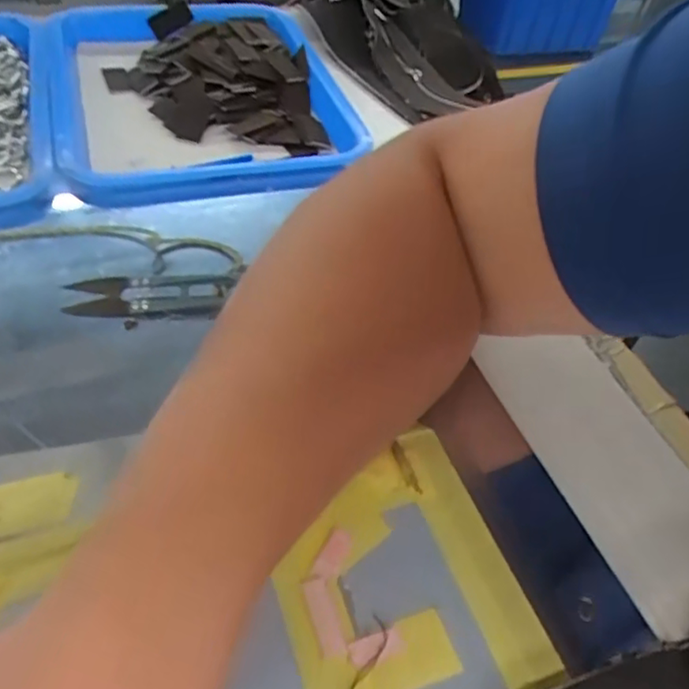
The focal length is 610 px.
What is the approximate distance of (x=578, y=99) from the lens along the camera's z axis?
0.811 ft

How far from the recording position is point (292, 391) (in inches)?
8.54

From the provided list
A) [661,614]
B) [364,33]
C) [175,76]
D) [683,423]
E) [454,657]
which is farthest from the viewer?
[364,33]

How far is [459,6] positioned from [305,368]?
8.449 ft

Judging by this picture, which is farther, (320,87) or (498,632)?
(320,87)

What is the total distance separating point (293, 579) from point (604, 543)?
153 mm

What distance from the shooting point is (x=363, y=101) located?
574 mm

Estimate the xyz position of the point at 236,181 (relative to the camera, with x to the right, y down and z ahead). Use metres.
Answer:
(-0.074, -0.112, 0.421)

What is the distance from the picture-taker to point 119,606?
0.533ft

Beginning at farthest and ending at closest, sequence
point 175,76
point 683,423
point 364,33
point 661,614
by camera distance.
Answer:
1. point 364,33
2. point 175,76
3. point 683,423
4. point 661,614

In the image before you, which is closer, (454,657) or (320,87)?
(454,657)

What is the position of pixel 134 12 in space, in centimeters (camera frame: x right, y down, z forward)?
(-19.3, -30.6, 56.3)

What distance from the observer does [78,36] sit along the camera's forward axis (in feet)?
1.78

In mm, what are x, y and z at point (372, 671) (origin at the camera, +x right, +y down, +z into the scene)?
(10, 121, 225)

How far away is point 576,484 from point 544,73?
8.489 ft

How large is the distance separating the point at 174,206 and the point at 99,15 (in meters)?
0.29

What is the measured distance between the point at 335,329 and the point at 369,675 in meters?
0.13

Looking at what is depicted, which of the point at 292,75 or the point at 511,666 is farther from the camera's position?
the point at 292,75

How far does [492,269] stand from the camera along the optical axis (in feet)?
0.89

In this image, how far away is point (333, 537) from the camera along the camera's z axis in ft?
0.86

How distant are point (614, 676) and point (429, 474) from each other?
104mm

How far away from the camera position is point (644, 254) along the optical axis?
24.7cm

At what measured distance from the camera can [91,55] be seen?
530 mm
